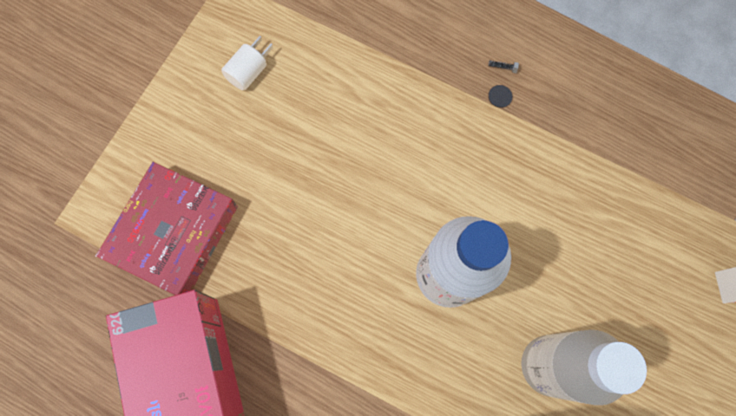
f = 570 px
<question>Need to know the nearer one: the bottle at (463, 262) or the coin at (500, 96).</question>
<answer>The bottle</answer>
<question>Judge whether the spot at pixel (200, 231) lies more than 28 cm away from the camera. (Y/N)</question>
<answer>Y</answer>
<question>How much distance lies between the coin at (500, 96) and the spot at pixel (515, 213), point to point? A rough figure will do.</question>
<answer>11 cm</answer>
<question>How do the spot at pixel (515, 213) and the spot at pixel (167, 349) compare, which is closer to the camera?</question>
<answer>The spot at pixel (167, 349)</answer>
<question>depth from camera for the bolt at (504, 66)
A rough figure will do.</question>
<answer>53 cm</answer>
